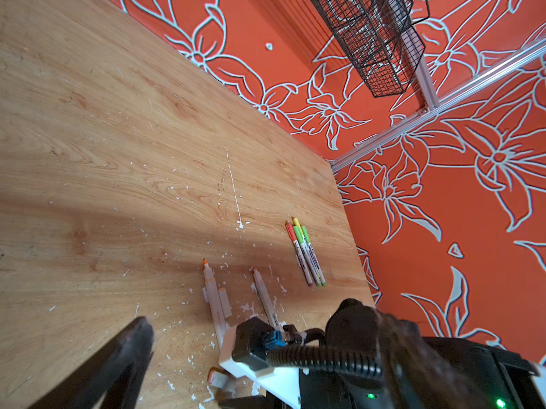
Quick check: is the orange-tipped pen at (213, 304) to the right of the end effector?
no
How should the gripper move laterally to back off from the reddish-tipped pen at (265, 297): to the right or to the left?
left
